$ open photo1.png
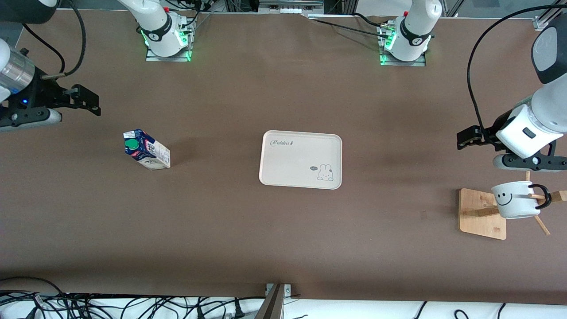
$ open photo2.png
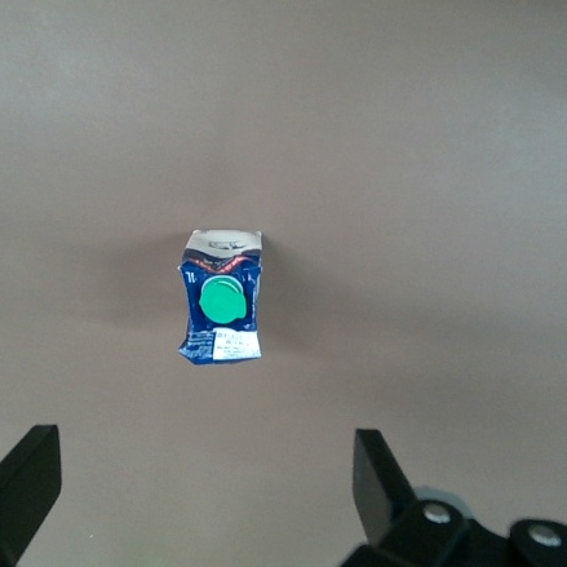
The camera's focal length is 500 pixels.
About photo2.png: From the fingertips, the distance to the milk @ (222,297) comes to 20 centimetres.
